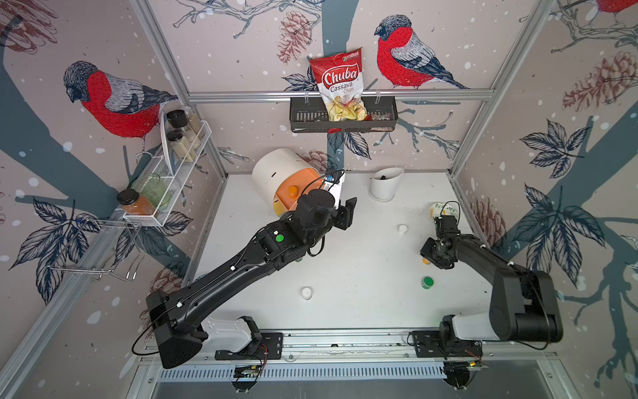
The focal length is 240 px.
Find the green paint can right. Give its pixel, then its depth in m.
(427, 282), 0.841 m
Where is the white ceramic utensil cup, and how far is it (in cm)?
(383, 183), 106.2 cm
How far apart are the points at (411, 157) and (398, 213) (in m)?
0.335
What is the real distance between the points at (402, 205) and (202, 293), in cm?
89.8
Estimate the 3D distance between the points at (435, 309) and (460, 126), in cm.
79.6
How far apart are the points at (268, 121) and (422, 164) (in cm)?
78.5
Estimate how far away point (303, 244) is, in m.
0.485
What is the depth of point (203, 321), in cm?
41.8
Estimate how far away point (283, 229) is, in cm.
48.4
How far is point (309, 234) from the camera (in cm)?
49.9
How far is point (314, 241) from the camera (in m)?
0.506
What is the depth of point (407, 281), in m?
0.875
